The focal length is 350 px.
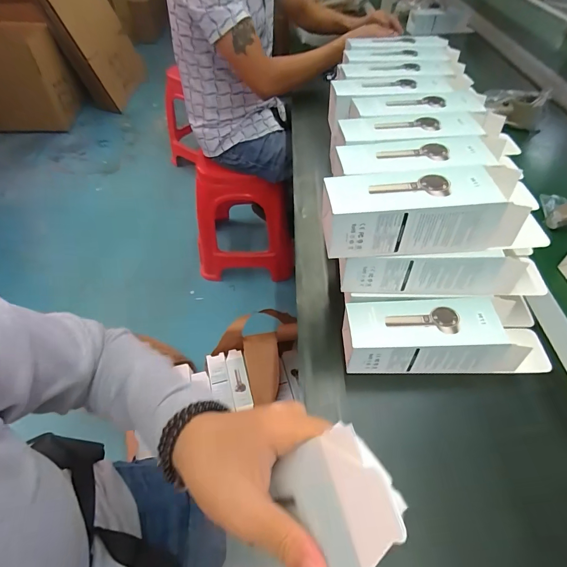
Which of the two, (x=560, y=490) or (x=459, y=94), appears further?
(x=459, y=94)

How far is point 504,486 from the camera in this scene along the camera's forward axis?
0.340 metres

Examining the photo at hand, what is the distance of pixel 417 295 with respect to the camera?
402 millimetres

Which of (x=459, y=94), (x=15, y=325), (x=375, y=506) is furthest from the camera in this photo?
(x=459, y=94)

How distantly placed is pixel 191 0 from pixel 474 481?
1025mm

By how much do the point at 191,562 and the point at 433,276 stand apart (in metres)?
0.419

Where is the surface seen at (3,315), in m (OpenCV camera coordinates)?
(-0.189, 0.021, 0.236)

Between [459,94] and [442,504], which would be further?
[459,94]

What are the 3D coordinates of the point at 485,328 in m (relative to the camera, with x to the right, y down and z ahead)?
(0.215, 0.048, 0.370)

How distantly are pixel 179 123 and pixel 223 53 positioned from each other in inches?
49.15

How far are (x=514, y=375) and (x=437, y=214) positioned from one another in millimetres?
218

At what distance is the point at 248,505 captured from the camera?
0.604 ft

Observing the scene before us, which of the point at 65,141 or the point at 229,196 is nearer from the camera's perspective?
the point at 229,196

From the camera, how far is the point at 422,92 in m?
0.480

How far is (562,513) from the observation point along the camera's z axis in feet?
1.044

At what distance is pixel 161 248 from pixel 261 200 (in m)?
1.097

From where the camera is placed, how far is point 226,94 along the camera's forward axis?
3.258 feet

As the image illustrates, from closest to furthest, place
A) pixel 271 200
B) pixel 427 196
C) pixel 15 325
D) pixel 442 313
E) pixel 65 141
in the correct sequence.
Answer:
pixel 15 325, pixel 427 196, pixel 442 313, pixel 271 200, pixel 65 141

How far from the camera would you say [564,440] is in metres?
0.354

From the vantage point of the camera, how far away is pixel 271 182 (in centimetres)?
109.8

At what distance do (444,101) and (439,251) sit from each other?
0.231 m

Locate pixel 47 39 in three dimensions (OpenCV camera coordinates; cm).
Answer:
(-132.3, -137.2, 195.7)

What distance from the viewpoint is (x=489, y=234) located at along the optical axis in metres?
0.347
